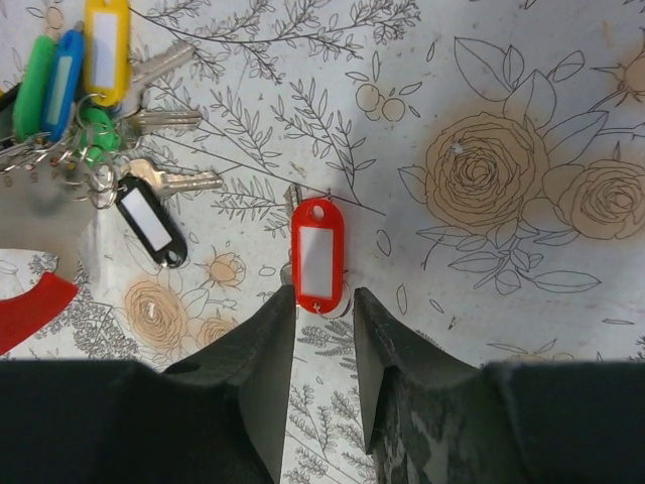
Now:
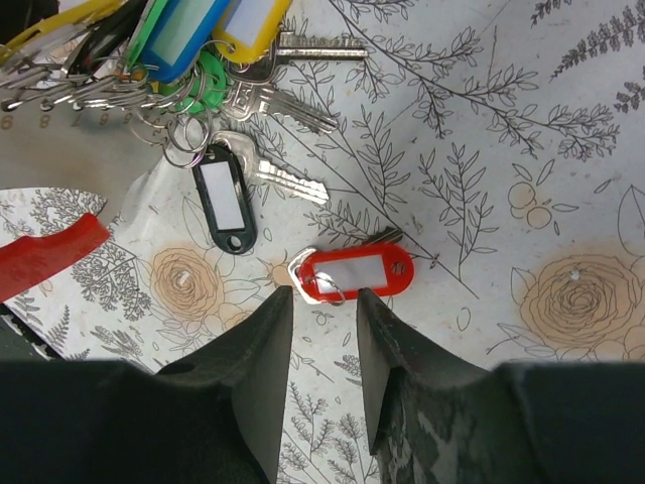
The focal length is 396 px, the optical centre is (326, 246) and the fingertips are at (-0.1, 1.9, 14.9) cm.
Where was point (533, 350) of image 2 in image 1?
[464, 245]
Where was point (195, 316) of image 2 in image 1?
[172, 343]
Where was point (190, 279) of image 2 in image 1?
[156, 308]
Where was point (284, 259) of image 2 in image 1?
[215, 254]
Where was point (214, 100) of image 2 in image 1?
[108, 142]
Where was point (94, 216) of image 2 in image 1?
[51, 273]
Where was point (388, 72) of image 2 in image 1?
[216, 52]
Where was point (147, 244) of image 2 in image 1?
[115, 291]
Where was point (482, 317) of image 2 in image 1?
[398, 232]
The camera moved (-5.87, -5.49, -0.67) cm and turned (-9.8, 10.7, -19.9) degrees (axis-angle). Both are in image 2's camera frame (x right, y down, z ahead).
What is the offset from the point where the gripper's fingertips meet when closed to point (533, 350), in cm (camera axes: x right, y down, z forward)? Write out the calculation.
Same point in image 1: (464, 245)
Lens distortion: small
Corrected for the turn = (464, 245) rotated by (9.8, -10.7, 19.9) degrees = (391, 212)
Disparity in x = 391 - 533 = -142 px
Pixels from centre = 391 - 326 = 65 px
Depth = (focal length * move right - pixels from centre * move ahead) / disparity = (396 * (-5.87) - 65 * (-0.67)) / (-142) = (-2324.52 - (-43.55)) / (-142) = -2280.97 / (-142) = 16.1 cm
Right of the camera = (x - centre x) * depth / focal length = (533 - 326) * 16.1 / 396 = 8.4 cm
Down from the camera = (y - centre y) * depth / focal length = (350 - 246) * 16.1 / 396 = 4.2 cm
Offset = (right, down, depth) - fingertips = (8.4, 4.2, 16.1) - (-0.1, 1.9, 14.9) = (8.5, 2.3, 1.2) cm
Would the fingertips close on that exact spot? no
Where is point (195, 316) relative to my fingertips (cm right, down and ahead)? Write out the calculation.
Same point in image 1: (172, 343)
Lens distortion: small
Corrected for the turn = (172, 343) rotated by (9.8, -10.7, 19.9) degrees = (69, 205)
Disparity in x = 69 - 195 = -126 px
Pixels from centre = 69 - 326 = -257 px
Depth = (focal length * move right - pixels from centre * move ahead) / disparity = (396 * (-5.87) - (-257) * (-0.67)) / (-126) = (-2324.52 - 172.19) / (-126) = -2496.71 / (-126) = 19.8 cm
Right of the camera = (x - centre x) * depth / focal length = (195 - 326) * 19.8 / 396 = -6.6 cm
Down from the camera = (y - centre y) * depth / focal length = (316 - 246) * 19.8 / 396 = 3.5 cm
Offset = (right, down, depth) - fingertips = (-6.6, 3.5, 19.8) - (-0.1, 1.9, 14.9) = (-6.5, 1.6, 4.9) cm
Would the fingertips close on that exact spot? no
